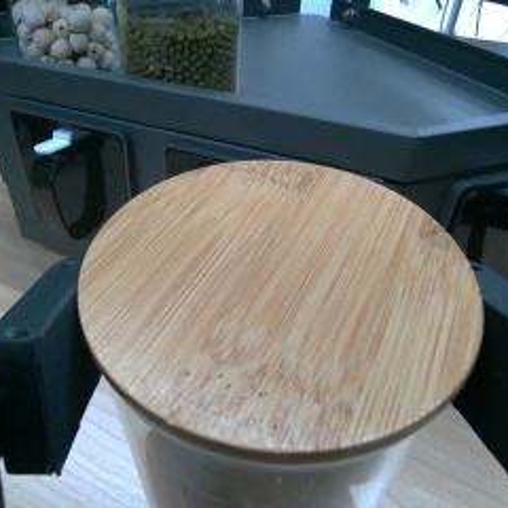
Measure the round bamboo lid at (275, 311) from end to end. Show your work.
Real span ≈ 5.4 cm
Opposite edges: (81, 311), (481, 311)
Apparent span = 481 - 81 = 400 px
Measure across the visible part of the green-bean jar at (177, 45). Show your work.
Real span ≈ 5.9 cm
Opposite edges: (123, 45), (238, 45)
Apparent span = 238 - 123 = 115 px
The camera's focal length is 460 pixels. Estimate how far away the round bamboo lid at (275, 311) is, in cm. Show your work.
Distance from the camera = focal length × real span / apparent span = 460 × 5.4 / 400 = 6.2 cm
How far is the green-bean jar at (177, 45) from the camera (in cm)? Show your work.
Distance from the camera = focal length × real span / apparent span = 460 × 5.9 / 115 = 23.6 cm
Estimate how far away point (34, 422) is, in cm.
6.7
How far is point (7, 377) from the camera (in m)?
0.064
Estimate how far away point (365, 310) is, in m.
0.062
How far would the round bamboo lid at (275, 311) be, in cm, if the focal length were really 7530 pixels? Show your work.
Distance from the camera = focal length × real span / apparent span = 7530 × 5.4 / 400 = 101.7 cm
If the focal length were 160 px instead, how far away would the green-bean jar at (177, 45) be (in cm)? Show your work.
Distance from the camera = focal length × real span / apparent span = 160 × 5.9 / 115 = 8.2 cm
